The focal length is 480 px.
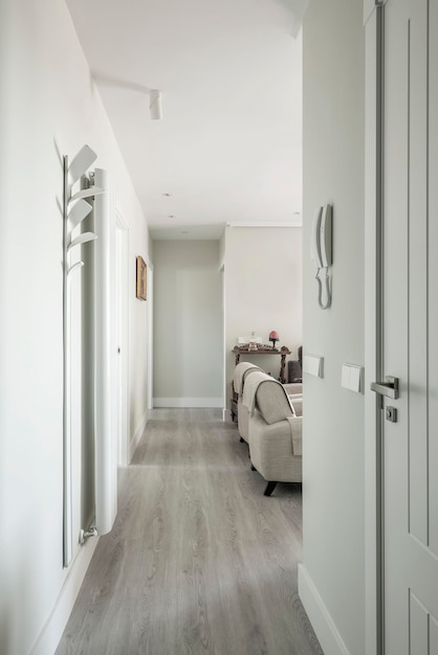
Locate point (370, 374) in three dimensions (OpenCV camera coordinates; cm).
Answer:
(41, 13, 130)

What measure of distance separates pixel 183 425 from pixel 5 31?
5081 mm

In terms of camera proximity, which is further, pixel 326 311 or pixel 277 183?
pixel 277 183

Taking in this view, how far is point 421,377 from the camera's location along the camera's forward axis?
40.6 inches

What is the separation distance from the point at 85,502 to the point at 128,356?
78.0 inches

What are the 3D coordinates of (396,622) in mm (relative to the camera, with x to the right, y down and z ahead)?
(429, 713, 1161)

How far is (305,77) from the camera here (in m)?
2.08

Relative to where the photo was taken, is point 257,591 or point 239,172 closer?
point 257,591

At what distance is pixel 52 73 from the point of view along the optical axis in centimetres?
183

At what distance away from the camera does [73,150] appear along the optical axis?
217cm

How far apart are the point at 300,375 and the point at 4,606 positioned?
4.98 m

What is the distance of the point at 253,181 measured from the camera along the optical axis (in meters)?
4.51

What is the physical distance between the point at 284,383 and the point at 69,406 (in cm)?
413

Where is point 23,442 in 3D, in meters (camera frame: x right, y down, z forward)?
(-0.59, 0.35, 1.46)

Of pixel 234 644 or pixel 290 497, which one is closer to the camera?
pixel 234 644

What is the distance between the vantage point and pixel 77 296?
224 centimetres

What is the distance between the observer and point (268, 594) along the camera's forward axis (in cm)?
214

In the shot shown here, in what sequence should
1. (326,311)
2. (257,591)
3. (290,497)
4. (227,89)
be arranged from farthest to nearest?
1. (290,497)
2. (227,89)
3. (257,591)
4. (326,311)

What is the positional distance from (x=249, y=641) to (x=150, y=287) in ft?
17.6

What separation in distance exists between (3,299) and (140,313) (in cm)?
432

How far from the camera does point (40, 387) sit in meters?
1.64

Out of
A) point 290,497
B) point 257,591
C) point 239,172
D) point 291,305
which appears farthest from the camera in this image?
point 291,305

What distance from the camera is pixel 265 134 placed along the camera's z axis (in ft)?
11.2
